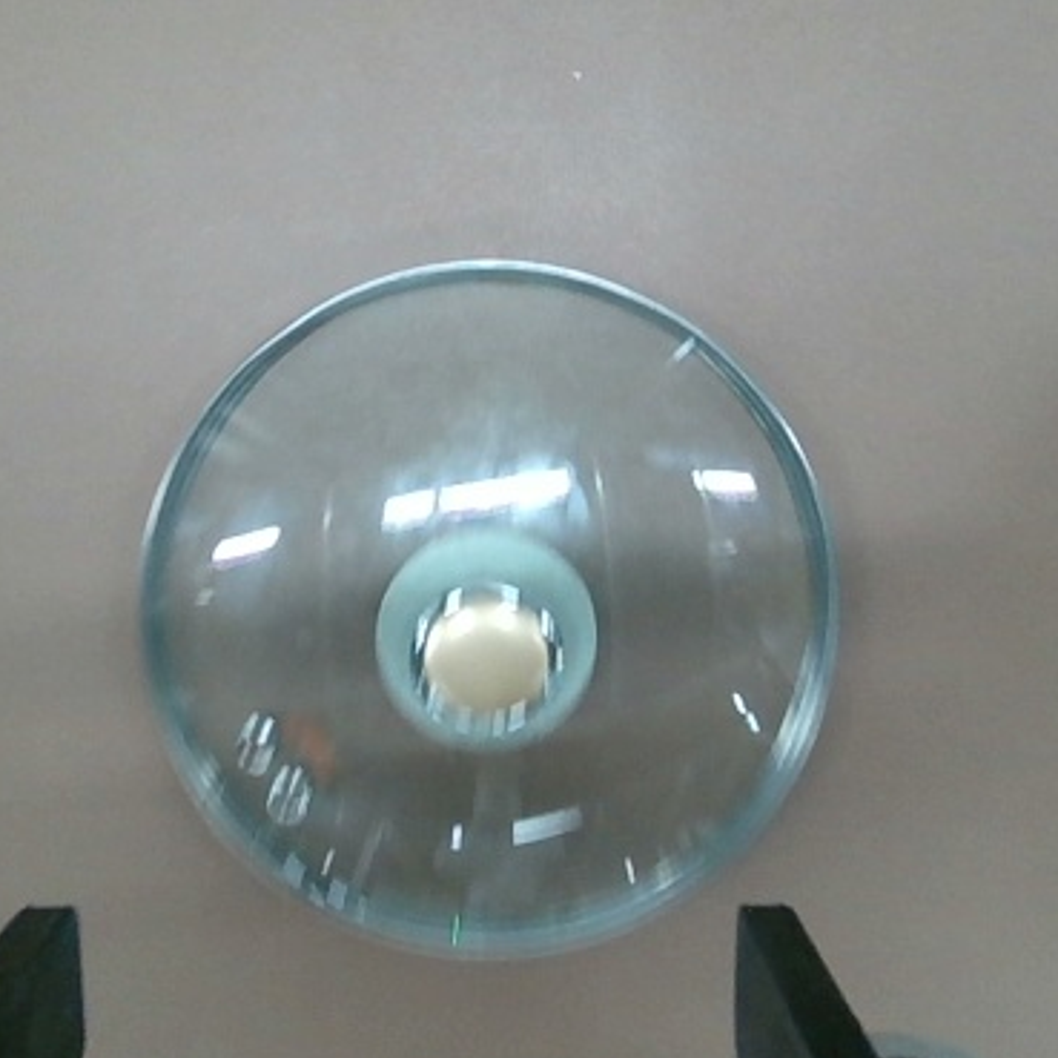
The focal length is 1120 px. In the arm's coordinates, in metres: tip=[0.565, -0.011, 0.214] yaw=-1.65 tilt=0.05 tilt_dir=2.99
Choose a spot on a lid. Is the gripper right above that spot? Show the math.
Lid: at (488, 643)
Where the gripper would land: (450, 642)
Error right in the image ~ 0.011 m
Error up in the image ~ -0.001 m
Image right, in the arm's axes = (cos(yaw), sin(yaw)) = (cos(-1.65), sin(-1.65)) = (-0.079, -0.997)
Image up, in the arm's axes = (-sin(yaw), cos(yaw)) = (0.997, -0.079)
Move = error right * image right + error up * image up = 0.011 * (-0.079, -0.997) + (-0.001) * (0.997, -0.079) = (-0.002, -0.011) m
New position = tip + move = (0.565, -0.011) + (-0.002, -0.011) = (0.563, -0.022) m
Length of the move = sqrt((-0.002)**2 + (-0.011)**2) = 0.011 m
Lined up (within 0.02 m)? 0.011 < 0.02, so yes
